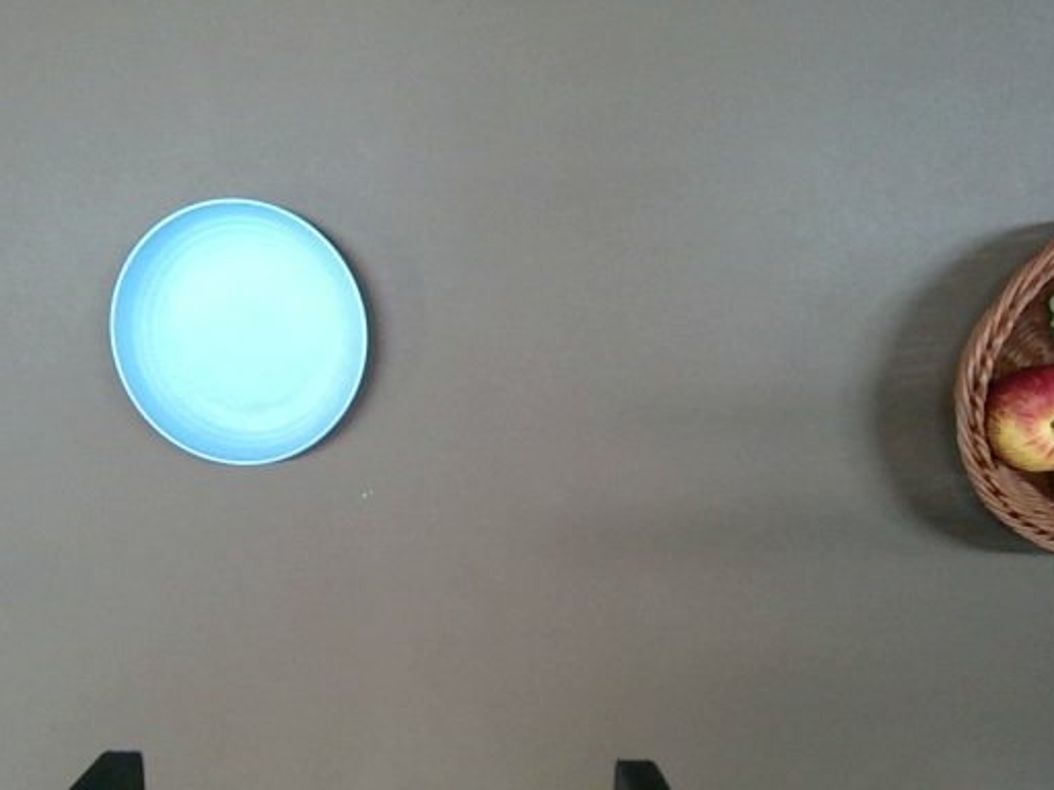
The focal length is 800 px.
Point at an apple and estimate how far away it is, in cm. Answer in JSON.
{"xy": [1042, 418], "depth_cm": 53.3}
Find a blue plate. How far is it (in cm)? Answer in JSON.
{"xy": [241, 332], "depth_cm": 62.5}
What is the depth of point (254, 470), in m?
0.657
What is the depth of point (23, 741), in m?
0.733
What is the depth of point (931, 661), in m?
0.657
